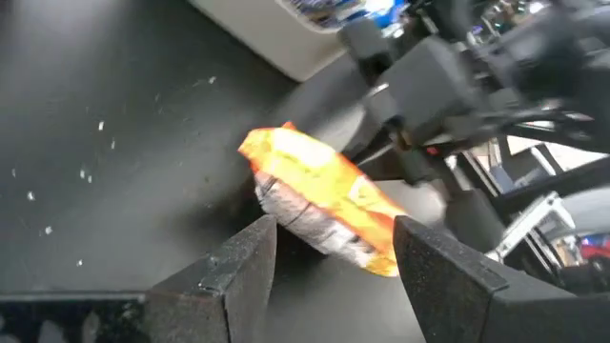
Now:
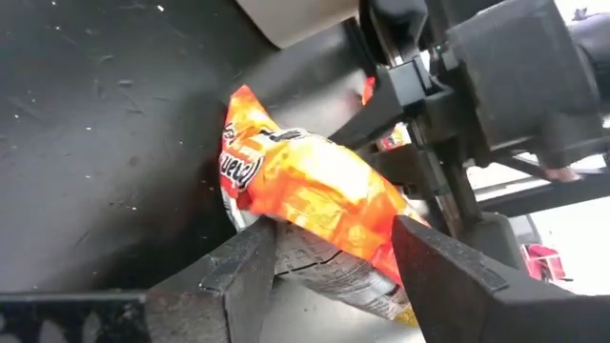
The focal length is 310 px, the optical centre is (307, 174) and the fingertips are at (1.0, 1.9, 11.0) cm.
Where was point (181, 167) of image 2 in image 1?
[236, 178]
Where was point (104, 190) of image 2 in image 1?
[192, 197]
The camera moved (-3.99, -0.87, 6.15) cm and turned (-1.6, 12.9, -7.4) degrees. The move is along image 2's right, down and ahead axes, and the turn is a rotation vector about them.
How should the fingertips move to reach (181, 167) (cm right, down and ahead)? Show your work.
In image 1: (236, 178)
Lens distortion: small
With the camera's turn undone = (236, 178) rotated by (1.6, -12.9, 7.4) degrees = (158, 155)
Shift in x = 158 - 181 = -23 px
Pixels from centre = 158 - 307 = -149 px
Depth = (focal length * move right - pixels from centre * move ahead) / shift = (310 * (-3.99) - (-149) * 6.15) / (-23) = (-1236.9 - (-916.35)) / (-23) = -320.55 / (-23) = 13.9 cm
Right of the camera = (x - centre x) * depth / focal length = (181 - 307) * 13.9 / 310 = -5.6 cm
Down from the camera = (y - centre y) * depth / focal length = (167 - 174) * 13.9 / 310 = -0.3 cm
Offset = (right, down, depth) - fingertips = (-5.6, -0.3, 13.9) - (1.0, 1.9, 11.0) = (-6.6, -2.2, 2.9) cm
Between the fingers? no
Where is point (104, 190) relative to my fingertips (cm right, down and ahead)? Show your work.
In image 1: (192, 197)
Lens distortion: small
With the camera's turn undone = (192, 197) rotated by (1.6, -12.9, 7.4) degrees = (102, 169)
Shift in y = 169 - 190 = -21 px
Pixels from centre = 169 - 174 = -5 px
Depth = (focal length * move down - pixels from centre * move ahead) / shift = (310 * (-0.87) - (-5) * 6.15) / (-21) = (-269.7 - (-30.75)) / (-21) = -238.95 / (-21) = 11.4 cm
Right of the camera = (x - centre x) * depth / focal length = (104 - 307) * 11.4 / 310 = -7.5 cm
Down from the camera = (y - centre y) * depth / focal length = (190 - 174) * 11.4 / 310 = 0.6 cm
Offset = (right, down, depth) - fingertips = (-7.5, 0.6, 11.4) - (1.0, 1.9, 11.0) = (-8.5, -1.3, 0.4) cm
Between the fingers? no
